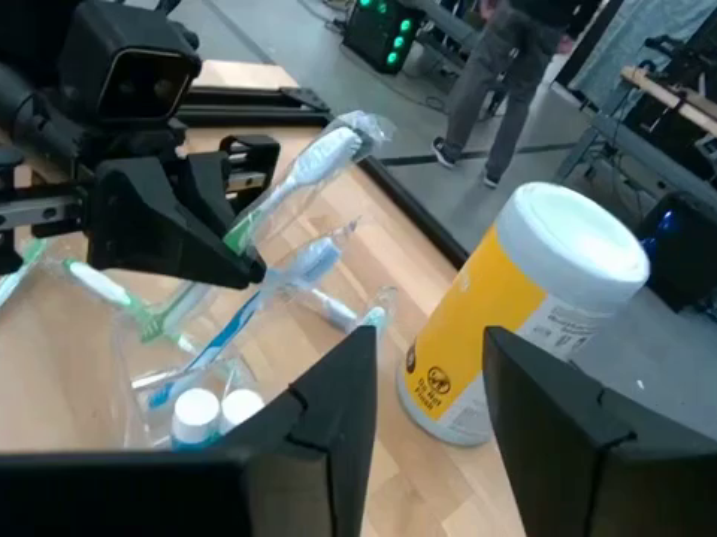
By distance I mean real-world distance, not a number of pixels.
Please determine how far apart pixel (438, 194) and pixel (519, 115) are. 2.1 ft.
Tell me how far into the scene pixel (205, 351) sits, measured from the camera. 1.0 ft.
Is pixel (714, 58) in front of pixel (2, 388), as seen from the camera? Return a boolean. False
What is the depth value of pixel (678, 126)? 9.0 ft.
